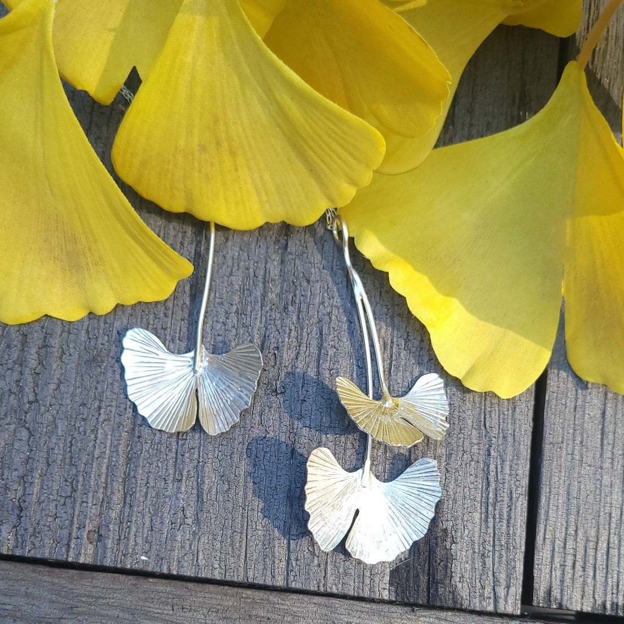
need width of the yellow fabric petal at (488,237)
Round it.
My estimate is 0.05m.
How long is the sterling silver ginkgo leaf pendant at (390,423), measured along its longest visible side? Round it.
Around 0.05m, longest side.
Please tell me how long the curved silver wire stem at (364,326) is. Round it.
Estimated 0.04m.
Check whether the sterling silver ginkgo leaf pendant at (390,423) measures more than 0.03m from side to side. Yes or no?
No.
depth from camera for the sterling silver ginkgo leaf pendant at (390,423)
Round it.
0.13m.
